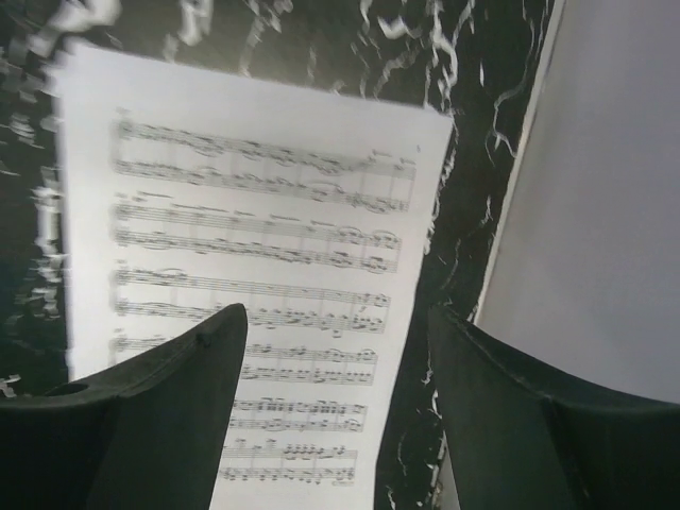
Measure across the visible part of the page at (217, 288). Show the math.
Actual size ≈ 21.9 cm
Endpoints: (69, 260), (408, 326)
Apparent size = √((408 − 69)² + (326 − 260)²) = 345 px
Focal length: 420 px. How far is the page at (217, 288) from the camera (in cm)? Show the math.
Distance from the camera = focal length × actual size / apparent size = 420 × 21.9 / 345 = 26.7 cm
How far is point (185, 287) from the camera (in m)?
0.260
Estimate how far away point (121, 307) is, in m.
0.256
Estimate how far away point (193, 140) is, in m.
0.236
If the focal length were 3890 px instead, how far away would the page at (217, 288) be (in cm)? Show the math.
Distance from the camera = focal length × actual size / apparent size = 3890 × 21.9 / 345 = 246.9 cm
